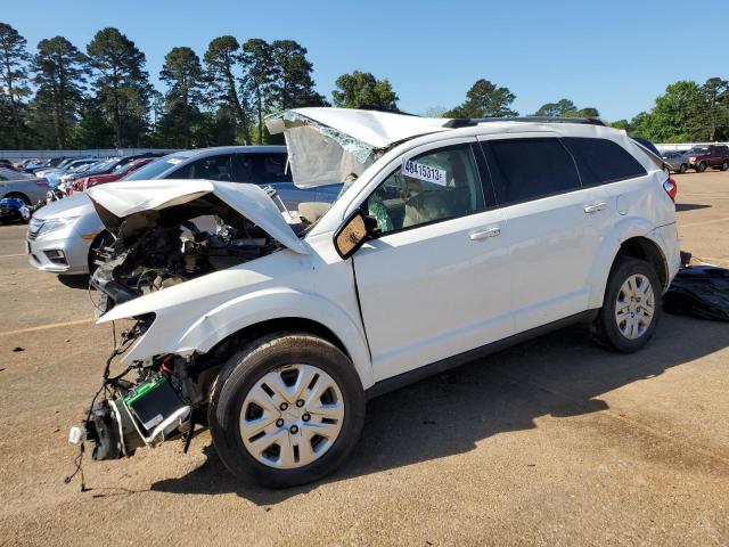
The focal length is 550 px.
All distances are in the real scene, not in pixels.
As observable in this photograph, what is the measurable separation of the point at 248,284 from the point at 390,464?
1.29 metres

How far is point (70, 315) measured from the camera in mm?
6094

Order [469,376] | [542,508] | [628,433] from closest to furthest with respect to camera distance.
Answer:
[542,508]
[628,433]
[469,376]

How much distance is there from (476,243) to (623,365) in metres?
1.83

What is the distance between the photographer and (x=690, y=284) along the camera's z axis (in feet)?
18.8

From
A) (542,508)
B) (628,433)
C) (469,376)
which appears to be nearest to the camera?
(542,508)

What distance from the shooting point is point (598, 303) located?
166 inches

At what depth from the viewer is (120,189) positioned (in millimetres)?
3068

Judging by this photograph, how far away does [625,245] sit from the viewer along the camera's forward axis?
458 cm

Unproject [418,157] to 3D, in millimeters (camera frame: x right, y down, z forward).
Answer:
(344, -735, 3479)

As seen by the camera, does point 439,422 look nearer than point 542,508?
No

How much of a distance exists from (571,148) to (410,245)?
74.1 inches

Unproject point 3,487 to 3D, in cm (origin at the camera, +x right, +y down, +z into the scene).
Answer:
(-197, 117, 299)

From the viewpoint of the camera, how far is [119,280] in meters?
3.24

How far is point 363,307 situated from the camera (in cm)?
311

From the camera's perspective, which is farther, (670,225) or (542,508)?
(670,225)

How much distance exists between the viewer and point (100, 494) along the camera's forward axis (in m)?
2.92

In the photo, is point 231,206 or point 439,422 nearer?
point 231,206

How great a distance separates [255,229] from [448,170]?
132cm

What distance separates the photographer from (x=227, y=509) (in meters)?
2.75

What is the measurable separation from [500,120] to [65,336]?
14.9 feet

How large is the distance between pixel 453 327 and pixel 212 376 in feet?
4.88

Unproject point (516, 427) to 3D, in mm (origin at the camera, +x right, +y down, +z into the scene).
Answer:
(953, 967, 3430)
